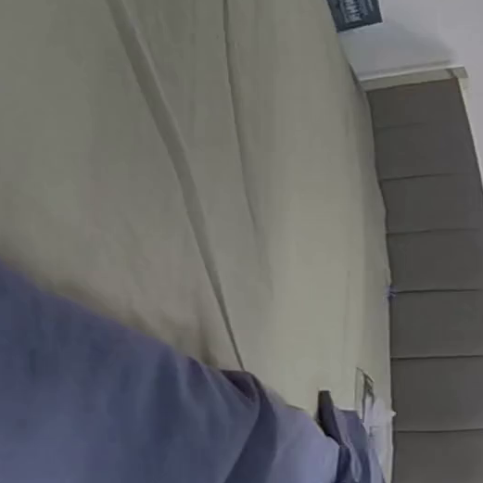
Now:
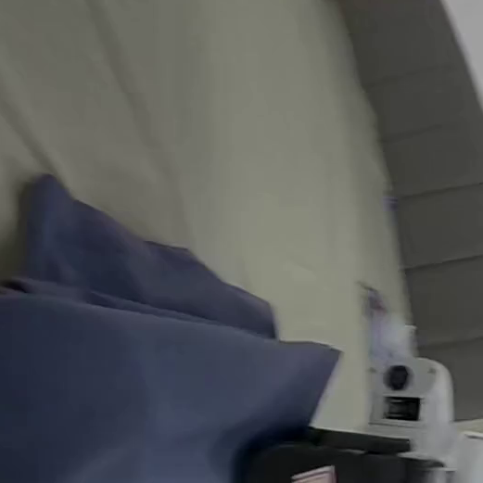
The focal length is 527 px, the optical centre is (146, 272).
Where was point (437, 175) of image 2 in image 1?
[435, 275]
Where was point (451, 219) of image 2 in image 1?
[442, 317]
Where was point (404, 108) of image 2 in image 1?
[415, 208]
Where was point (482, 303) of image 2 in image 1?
[458, 397]
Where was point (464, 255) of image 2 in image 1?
[449, 351]
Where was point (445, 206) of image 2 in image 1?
[438, 304]
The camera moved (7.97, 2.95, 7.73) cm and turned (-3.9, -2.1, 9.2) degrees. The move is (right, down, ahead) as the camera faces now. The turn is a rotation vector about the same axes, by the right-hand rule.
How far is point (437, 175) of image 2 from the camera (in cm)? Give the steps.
Same point in image 1: (435, 275)
Lens distortion: too large to triangulate
Estimated depth ≈ 102.2 cm
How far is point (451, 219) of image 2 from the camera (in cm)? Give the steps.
Same point in image 1: (442, 317)
Lens distortion: too large to triangulate
Estimated depth ≈ 99.7 cm
